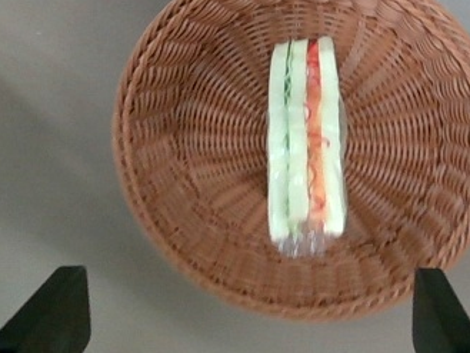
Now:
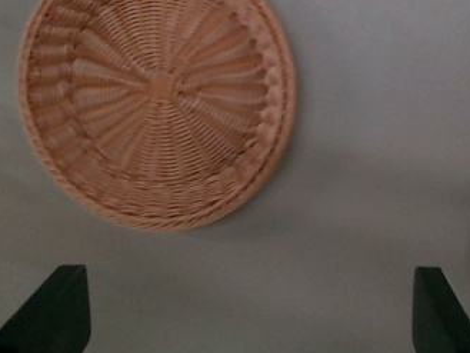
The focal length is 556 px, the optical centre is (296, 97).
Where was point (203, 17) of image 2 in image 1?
[388, 72]
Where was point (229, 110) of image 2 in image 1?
[374, 190]
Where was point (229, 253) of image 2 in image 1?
[304, 331]
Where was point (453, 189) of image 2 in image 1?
out of view
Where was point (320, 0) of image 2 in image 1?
out of view
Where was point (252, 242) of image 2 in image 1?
[336, 329]
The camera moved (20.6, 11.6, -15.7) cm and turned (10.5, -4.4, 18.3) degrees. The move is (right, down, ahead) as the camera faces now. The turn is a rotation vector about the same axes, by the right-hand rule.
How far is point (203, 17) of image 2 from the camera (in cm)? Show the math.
In image 1: (388, 72)
Lens distortion: small
With the camera's turn undone = (388, 72) rotated by (-10.5, 4.4, -18.3) degrees = (436, 138)
Shift in x = 436 - 203 = 233 px
Pixels from centre = 436 - 296 = 140 px
Depth = (focal length * move right - pixels from centre * move ahead) / shift = (556 * 20.6 - 140 * (-15.7)) / 233 = (11453.6 - (-2198)) / 233 = 13651.6 / 233 = 58.6 cm
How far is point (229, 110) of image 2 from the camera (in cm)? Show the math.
In image 1: (374, 190)
Lens distortion: small
With the camera's turn undone = (374, 190) rotated by (-10.5, 4.4, -18.3) degrees = (466, 261)
Shift in x = 466 - 229 = 237 px
Pixels from centre = 466 - 296 = 170 px
Depth = (focal length * move right - pixels from centre * move ahead) / shift = (556 * 20.6 - 170 * (-15.7)) / 237 = (11453.6 - (-2669)) / 237 = 14122.6 / 237 = 59.6 cm
